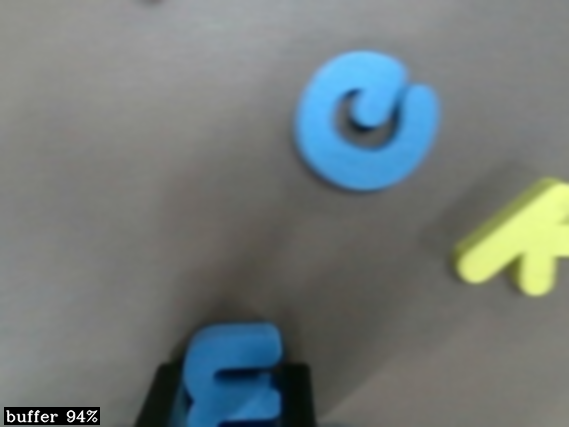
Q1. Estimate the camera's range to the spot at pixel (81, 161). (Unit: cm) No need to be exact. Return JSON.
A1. {"value_cm": 15}

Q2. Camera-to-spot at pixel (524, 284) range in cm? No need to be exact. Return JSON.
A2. {"value_cm": 15}

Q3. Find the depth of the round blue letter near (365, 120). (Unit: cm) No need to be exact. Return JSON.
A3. {"value_cm": 14}

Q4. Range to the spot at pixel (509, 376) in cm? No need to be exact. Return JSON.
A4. {"value_cm": 16}

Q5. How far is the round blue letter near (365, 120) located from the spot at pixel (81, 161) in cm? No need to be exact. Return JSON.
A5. {"value_cm": 7}

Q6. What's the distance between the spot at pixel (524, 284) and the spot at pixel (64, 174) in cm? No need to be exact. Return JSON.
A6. {"value_cm": 12}

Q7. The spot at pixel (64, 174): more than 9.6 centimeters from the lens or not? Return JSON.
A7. {"value": true}

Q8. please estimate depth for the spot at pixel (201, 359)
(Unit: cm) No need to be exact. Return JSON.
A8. {"value_cm": 15}

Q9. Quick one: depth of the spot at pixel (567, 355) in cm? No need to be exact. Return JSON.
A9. {"value_cm": 16}

